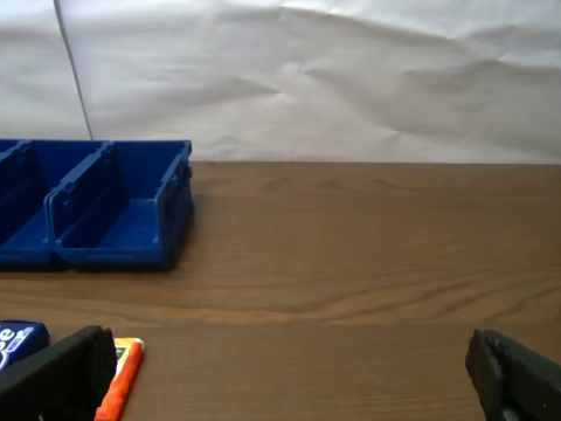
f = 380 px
The orange packet at (129, 345) sits on which side of the fingers, left or right?

I'd say left.

The gripper needs to line up with the blue packet at (14, 338); what side-to-side move does that take, in inches?

7.9 inches left or so.

What is the current distance between the fingertips and the blue tray at (122, 200), in inches?

It measures 16.8 inches.

From what the wrist cam shows, up or down to be dead-on the orange packet at (129, 345)?

Camera frame says down.

